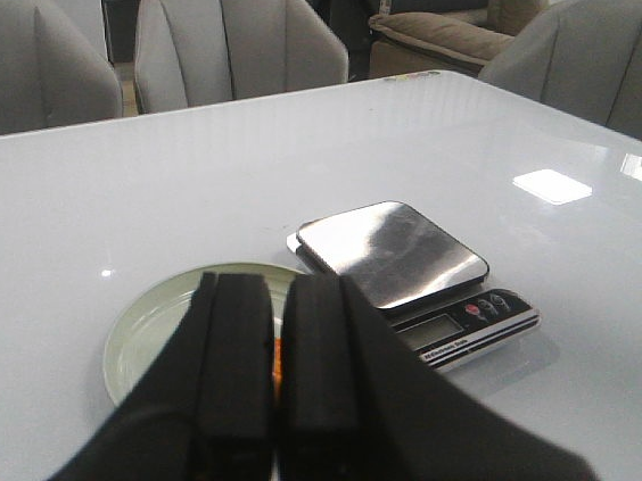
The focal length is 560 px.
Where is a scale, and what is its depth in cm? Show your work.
Pixel: (412, 270)
Edge pixels: (336, 214), (497, 346)
Size in the image = √((497 - 336)² + (346 - 214)²) = 208 px
Real size ≈ 19.6 cm
Depth = focal length · real size / size in the image = 560 · 19.6 / 208 = 52.8 cm
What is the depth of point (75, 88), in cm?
104.8
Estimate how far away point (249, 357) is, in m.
0.085
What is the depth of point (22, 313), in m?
0.487
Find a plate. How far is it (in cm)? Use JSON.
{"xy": [145, 326], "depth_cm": 45.5}
